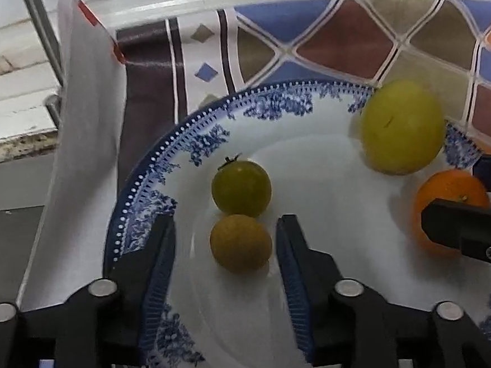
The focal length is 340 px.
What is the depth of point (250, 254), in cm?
13.8
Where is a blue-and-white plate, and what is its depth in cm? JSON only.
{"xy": [173, 339], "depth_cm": 12.1}
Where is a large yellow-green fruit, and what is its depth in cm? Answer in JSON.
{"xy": [401, 127], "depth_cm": 15.3}
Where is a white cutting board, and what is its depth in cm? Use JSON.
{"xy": [86, 149], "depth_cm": 17.0}
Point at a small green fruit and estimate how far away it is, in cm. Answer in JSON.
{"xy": [241, 188], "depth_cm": 15.7}
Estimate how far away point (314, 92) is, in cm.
21.7
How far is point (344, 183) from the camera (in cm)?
17.5
